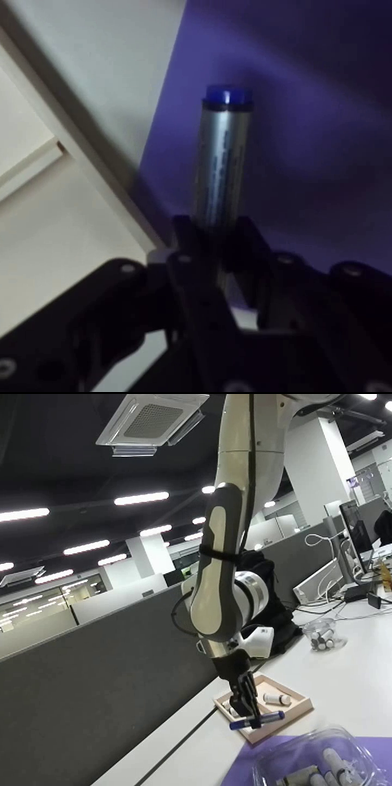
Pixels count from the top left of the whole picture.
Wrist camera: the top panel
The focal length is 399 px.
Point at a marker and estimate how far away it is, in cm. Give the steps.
Pixel: (221, 157)
Edge pixels: (211, 236), (229, 85)
Span in pixels = sqrt((229 - 211)**2 + (236 - 85)**2) = 152 px
Actual span ~ 5.9 cm
Depth = focal length * actual span / span in pixels = 399 * 5.9 / 152 = 15.5 cm
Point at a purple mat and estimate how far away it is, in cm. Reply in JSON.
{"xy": [314, 184], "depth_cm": 22.2}
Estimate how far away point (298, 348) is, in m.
0.09
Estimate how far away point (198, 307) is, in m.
0.10
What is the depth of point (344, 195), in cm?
22.5
